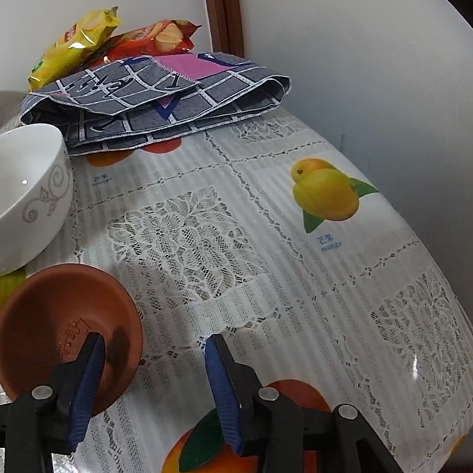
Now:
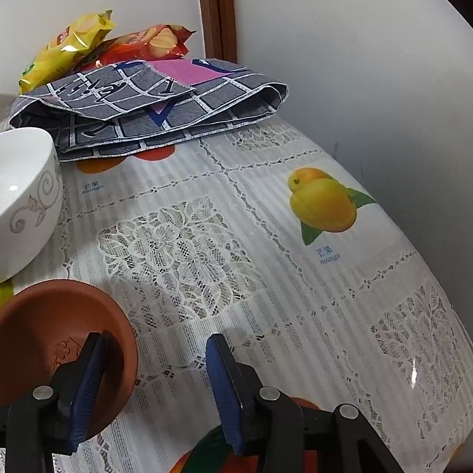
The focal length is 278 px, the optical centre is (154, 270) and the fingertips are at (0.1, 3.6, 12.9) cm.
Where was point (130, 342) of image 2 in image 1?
[135, 324]
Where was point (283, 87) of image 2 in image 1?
[286, 79]
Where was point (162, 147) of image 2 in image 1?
[169, 140]
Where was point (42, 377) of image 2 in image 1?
[53, 357]
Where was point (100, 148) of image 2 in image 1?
[109, 141]
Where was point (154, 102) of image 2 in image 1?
[161, 96]
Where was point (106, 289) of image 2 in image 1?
[114, 274]
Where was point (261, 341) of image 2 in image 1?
[263, 323]
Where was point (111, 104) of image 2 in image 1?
[119, 99]
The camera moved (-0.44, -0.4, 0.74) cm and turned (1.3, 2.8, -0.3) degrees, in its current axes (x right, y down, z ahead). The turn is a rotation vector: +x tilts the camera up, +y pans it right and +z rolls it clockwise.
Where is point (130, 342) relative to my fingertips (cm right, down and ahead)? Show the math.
Match in image 1: (135, 324)
Lens distortion: too large to triangulate
Estimated depth ≈ 10.1 cm
Right of the camera = (x - centre x) * depth / focal length = (130 - 154) * 10.1 / 278 = -0.9 cm
Down from the camera = (y - centre y) * depth / focal length = (342 - 270) * 10.1 / 278 = 2.6 cm
From the fingertips = (right, down, depth) - fingertips = (-0.9, 2.6, 10.1) - (0.1, 3.6, 12.9) = (-1.0, -1.0, -2.8) cm
If I closed now, would that point be between the fingertips? maybe
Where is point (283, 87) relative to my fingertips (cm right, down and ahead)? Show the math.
Match in image 1: (286, 79)
Lens distortion: too large to triangulate
Estimated depth ≈ 18.1 cm
Right of the camera ≈ 11.1 cm
Down from the camera ≈ -15.8 cm
From the fingertips = (right, down, depth) - fingertips = (11.1, -15.8, 18.1) - (0.1, 3.6, 12.9) = (11.0, -19.4, 5.2) cm
If I closed now, would that point be between the fingertips? no
